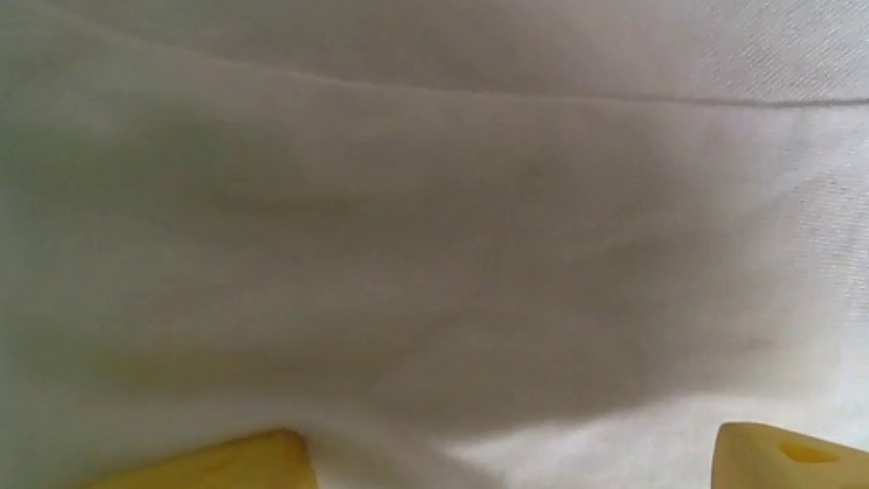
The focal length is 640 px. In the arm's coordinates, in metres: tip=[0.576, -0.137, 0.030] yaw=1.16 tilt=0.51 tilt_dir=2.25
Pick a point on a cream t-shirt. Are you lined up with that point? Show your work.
Cream t-shirt: pixel (489, 71)
Going straight down, the gripper lands at: (495, 439)
Offset right in the image ≈ -0.001 m
Offset up in the image ≈ 0.057 m
Image right, in the arm's axes = (cos(yaw), sin(yaw)) = (cos(1.16), sin(1.16)) = (0.399, 0.917)
Image up, in the arm's axes = (-sin(yaw), cos(yaw)) = (-0.917, 0.399)
Move = offset right × image right + offset up × image up = -0.001 × (0.399, 0.917) + 0.057 × (-0.917, 0.399) = (-0.053, 0.022) m
Target = tip + move = (0.576, -0.137) + (-0.053, 0.022) = (0.523, -0.115) m
Distance to move = √((-0.053)² + 0.022²) = 0.057 m
Lined up (within 0.02 m)? 0.057 ≥ 0.02, so no
